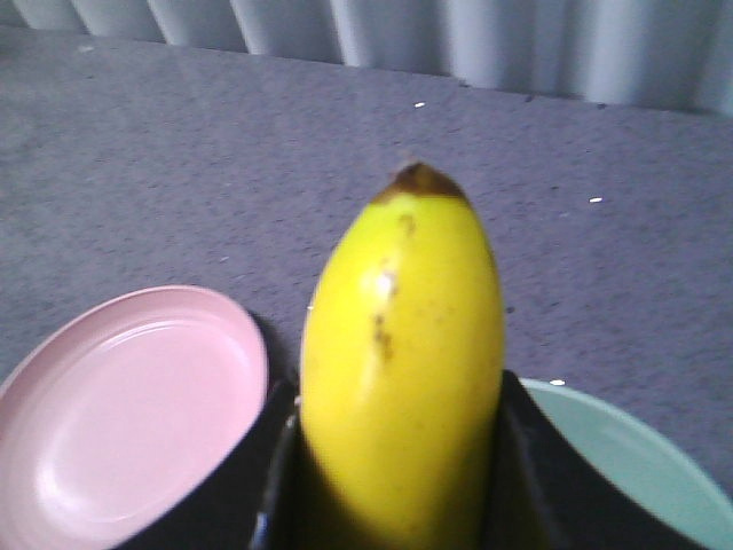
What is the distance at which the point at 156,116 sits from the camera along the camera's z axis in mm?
661

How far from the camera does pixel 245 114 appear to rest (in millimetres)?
622

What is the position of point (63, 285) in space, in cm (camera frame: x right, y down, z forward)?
(-27.1, 2.0, 49.8)

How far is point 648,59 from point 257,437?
1.663 feet

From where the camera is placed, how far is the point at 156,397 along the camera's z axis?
1.290 ft

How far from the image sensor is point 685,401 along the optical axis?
0.322 meters

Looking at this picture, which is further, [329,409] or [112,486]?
[112,486]

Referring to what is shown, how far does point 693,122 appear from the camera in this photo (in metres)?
0.464

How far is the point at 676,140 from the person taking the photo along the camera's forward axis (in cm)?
45.5

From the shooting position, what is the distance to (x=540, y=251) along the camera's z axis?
1.350 feet

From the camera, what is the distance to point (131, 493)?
351 mm

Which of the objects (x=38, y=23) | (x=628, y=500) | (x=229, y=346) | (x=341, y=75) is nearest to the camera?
(x=628, y=500)

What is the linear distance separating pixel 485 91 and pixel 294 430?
1.701ft

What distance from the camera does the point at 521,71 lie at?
0.544 m

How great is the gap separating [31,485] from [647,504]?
0.366 metres

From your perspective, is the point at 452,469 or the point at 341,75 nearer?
the point at 452,469

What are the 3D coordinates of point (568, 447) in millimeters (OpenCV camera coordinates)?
(28, 26, 81)

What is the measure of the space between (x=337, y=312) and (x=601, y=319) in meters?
0.319

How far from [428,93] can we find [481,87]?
0.053m

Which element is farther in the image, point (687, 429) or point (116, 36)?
point (116, 36)

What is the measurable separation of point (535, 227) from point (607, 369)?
0.126m

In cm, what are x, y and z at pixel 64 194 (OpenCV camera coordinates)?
(-32.3, -7.3, 59.6)

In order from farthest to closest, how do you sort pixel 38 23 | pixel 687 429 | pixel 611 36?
pixel 38 23 > pixel 611 36 > pixel 687 429
